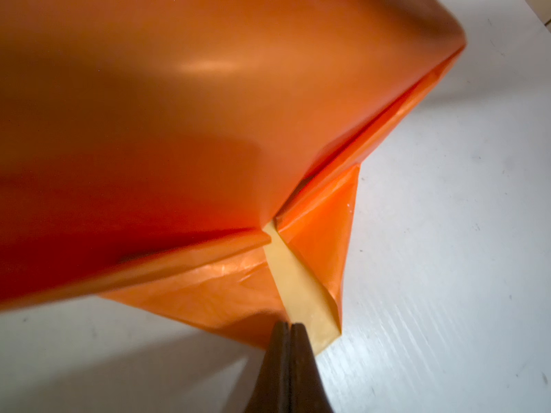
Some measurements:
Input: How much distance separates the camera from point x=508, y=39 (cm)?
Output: Roughly 28.1 cm.
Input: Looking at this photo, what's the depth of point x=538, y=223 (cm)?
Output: Roughly 17.3 cm.
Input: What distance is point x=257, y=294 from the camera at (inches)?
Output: Roughly 4.0 in.
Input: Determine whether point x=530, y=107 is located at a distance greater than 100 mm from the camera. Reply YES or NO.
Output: YES.
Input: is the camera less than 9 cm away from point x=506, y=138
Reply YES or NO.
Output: NO.
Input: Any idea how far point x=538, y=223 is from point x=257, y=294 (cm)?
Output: Roughly 23.5 cm.
